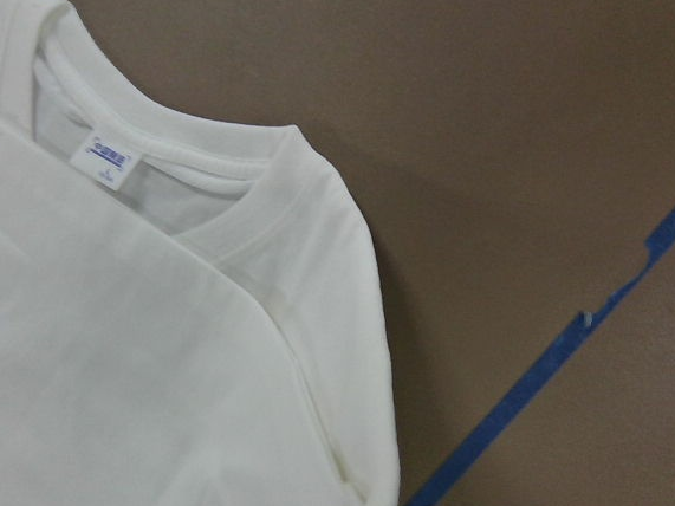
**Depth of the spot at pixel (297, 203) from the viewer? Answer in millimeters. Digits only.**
274

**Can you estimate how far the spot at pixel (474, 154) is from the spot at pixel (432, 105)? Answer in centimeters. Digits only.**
3.2

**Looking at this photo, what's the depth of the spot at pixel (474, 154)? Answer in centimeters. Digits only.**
27.1

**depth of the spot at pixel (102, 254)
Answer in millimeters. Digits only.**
296

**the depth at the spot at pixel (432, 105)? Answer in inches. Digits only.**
10.8

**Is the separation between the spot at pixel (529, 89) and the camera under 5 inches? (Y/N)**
N

